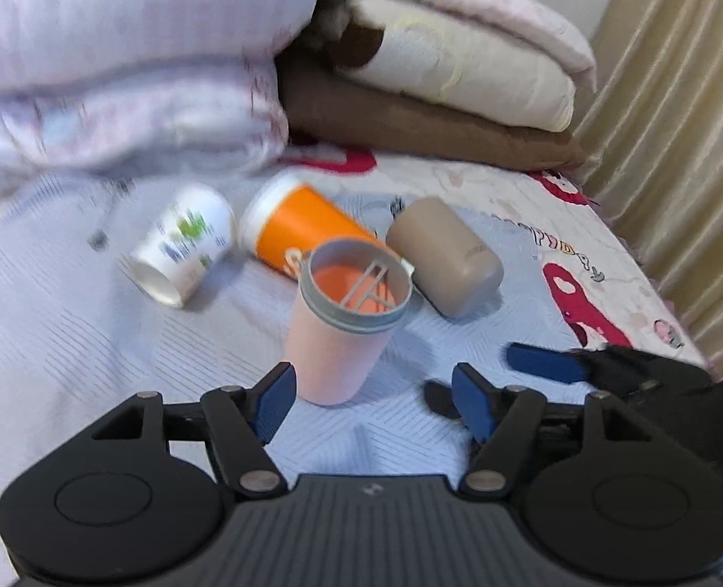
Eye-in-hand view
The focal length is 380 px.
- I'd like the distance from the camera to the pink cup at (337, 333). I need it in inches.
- 8 in
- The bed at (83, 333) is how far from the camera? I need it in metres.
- 0.24 m
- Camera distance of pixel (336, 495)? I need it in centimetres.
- 6 cm
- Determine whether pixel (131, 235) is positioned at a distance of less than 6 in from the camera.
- no
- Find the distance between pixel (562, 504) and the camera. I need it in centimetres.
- 5 cm
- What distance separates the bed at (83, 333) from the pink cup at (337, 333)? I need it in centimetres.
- 20 cm
